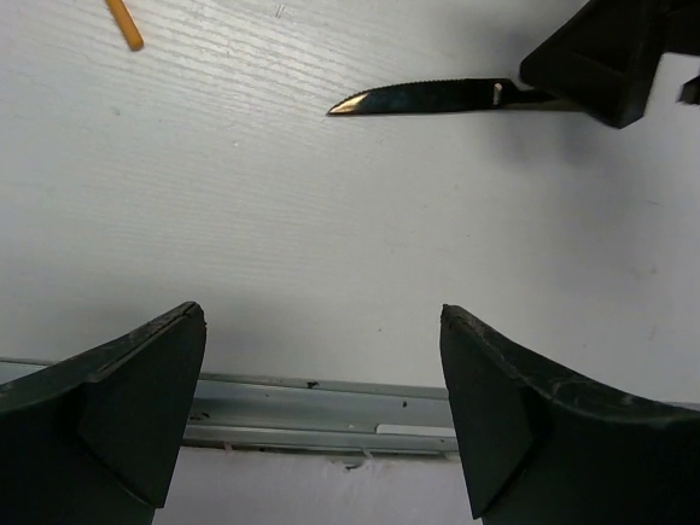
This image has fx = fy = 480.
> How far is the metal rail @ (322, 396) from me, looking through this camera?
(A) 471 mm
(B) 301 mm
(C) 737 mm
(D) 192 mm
B
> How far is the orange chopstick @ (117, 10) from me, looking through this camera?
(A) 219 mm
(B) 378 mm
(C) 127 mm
A
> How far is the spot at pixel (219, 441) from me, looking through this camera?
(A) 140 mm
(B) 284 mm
B
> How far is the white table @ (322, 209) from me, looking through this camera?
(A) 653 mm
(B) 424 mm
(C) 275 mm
C
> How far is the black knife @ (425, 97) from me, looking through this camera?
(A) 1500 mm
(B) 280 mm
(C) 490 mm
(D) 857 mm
B
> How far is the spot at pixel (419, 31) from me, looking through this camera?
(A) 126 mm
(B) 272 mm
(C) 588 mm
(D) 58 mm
B
